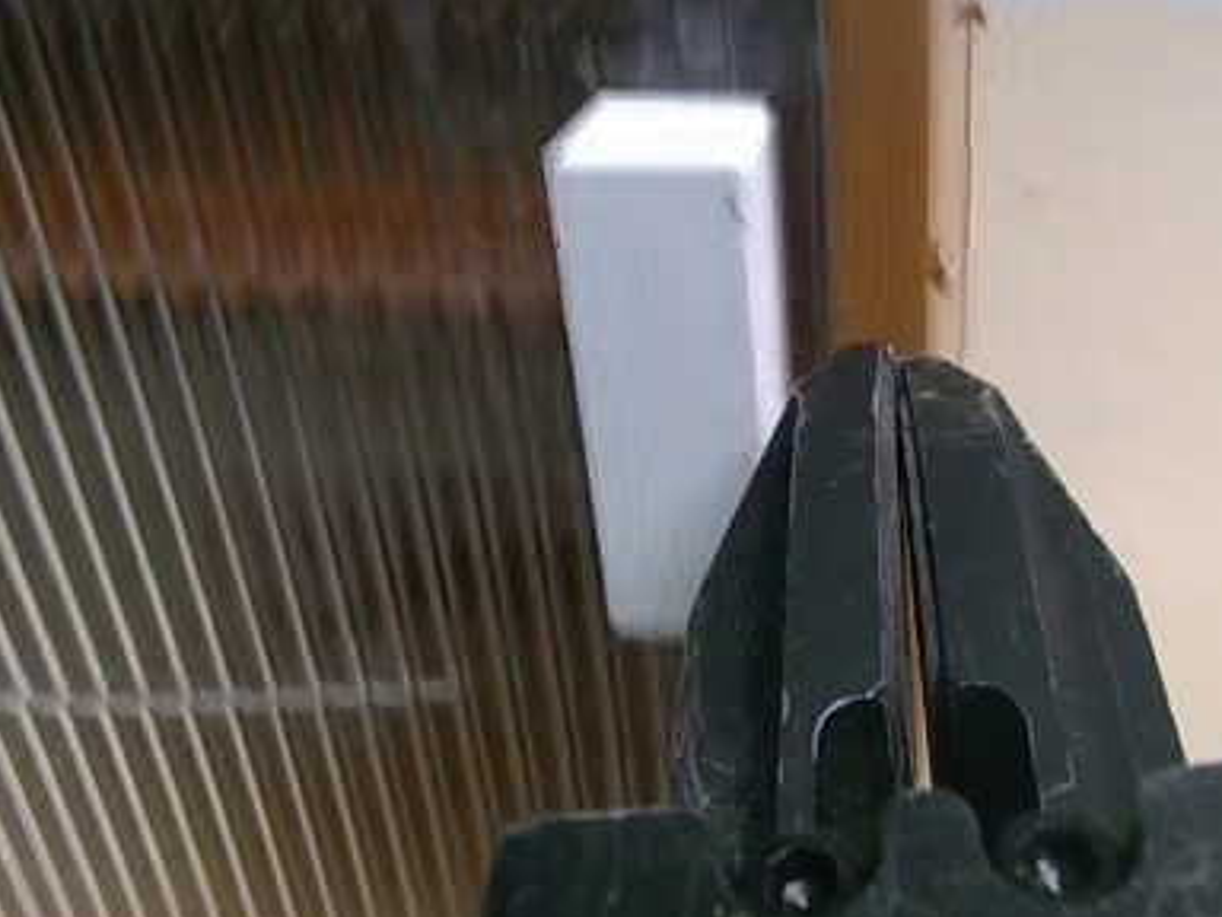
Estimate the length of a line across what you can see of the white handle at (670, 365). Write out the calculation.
True size: about 2.1 cm
Endpoints: (572, 371), (792, 358)
Apparent size = sqrt((792 - 572)^2 + (371 - 358)^2) = 220 px
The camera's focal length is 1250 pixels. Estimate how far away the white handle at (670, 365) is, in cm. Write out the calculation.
Depth = focal length * true size / apparent size = 1250 * 2.1 / 220 = 11.9 cm
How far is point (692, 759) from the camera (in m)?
0.07
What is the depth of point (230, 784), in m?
0.19
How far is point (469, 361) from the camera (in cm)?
14.4
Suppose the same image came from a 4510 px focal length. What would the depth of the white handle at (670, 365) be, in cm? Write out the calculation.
Depth = focal length * true size / apparent size = 4510 * 2.1 / 220 = 43.0 cm
